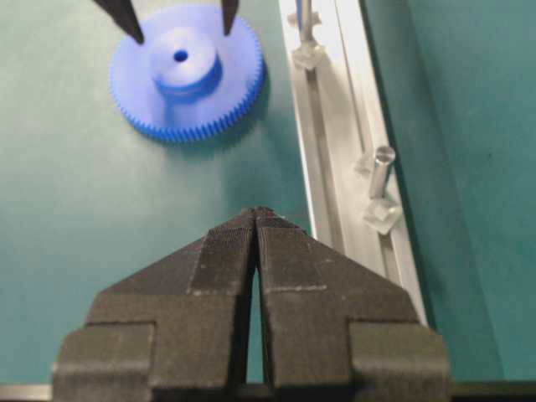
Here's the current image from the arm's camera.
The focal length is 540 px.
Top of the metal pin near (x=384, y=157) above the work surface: 81mm
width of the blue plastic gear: 120mm
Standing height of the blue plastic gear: 27mm
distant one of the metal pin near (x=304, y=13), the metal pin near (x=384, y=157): the metal pin near (x=304, y=13)
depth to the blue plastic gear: 405mm
